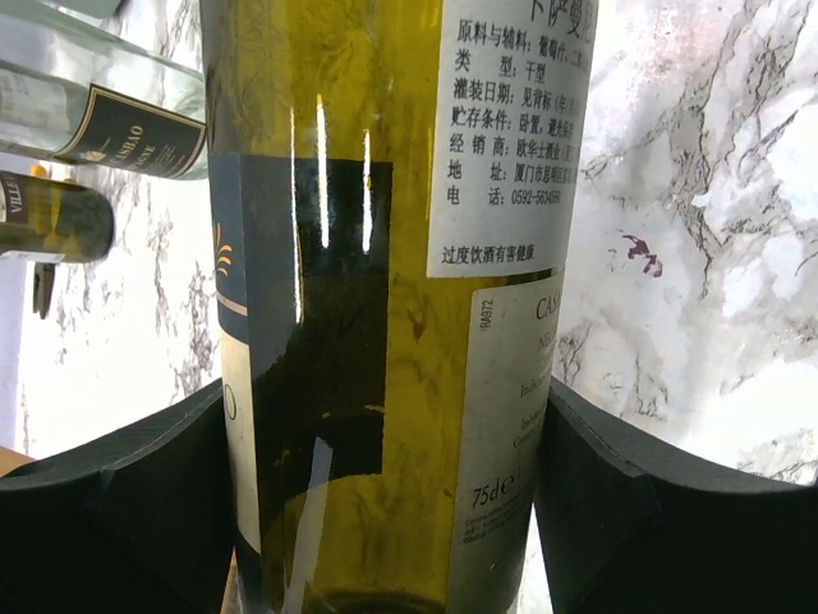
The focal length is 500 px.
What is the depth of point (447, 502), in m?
0.089
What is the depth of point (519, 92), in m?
0.073
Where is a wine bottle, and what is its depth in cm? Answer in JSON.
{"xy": [53, 220], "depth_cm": 42.4}
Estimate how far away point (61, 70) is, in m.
0.276
